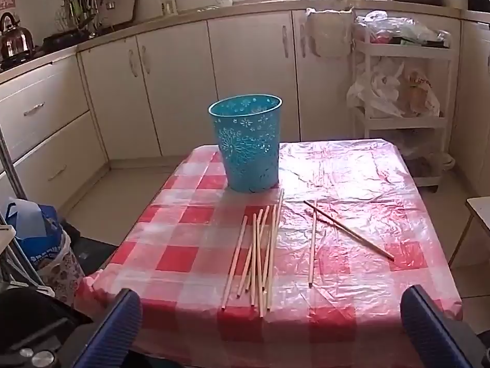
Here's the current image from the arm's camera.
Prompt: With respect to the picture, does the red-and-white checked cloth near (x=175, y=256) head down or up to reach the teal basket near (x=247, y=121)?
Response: up

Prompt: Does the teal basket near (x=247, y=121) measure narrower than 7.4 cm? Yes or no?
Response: no

